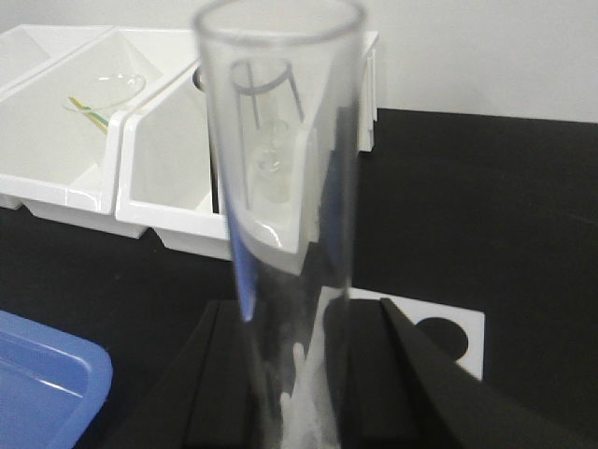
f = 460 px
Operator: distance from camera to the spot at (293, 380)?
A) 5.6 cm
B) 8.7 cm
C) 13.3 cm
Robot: B) 8.7 cm
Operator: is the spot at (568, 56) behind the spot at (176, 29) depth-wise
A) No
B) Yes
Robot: A) No
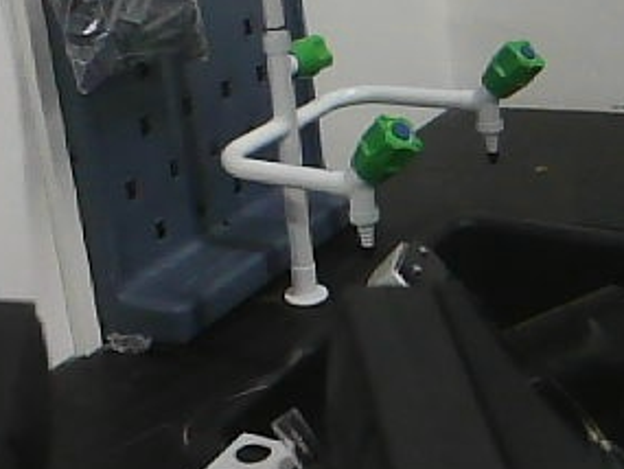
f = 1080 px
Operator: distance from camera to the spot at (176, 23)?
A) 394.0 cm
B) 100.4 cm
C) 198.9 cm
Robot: B) 100.4 cm
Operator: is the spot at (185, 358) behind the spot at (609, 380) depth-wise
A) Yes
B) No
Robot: A) Yes
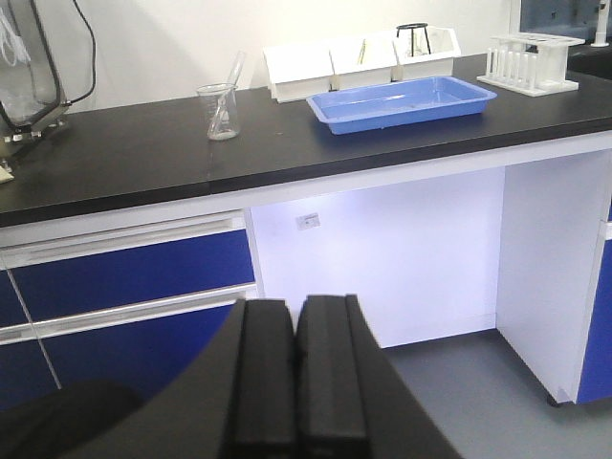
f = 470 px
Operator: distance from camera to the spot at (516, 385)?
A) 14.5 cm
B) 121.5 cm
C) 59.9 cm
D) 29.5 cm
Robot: B) 121.5 cm
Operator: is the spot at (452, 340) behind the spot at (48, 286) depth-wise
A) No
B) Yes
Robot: B) Yes
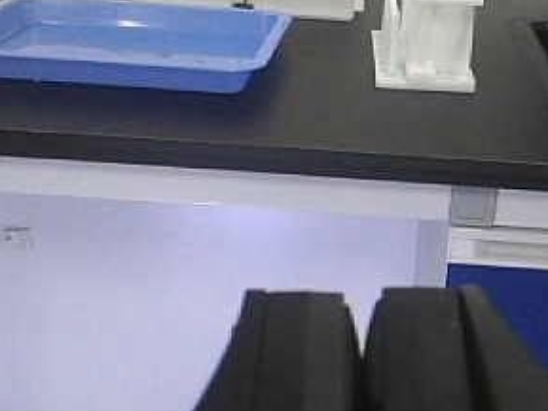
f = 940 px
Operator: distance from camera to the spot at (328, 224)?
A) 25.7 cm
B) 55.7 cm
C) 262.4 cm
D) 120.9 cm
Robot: D) 120.9 cm
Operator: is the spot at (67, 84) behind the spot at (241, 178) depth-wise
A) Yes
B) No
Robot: A) Yes
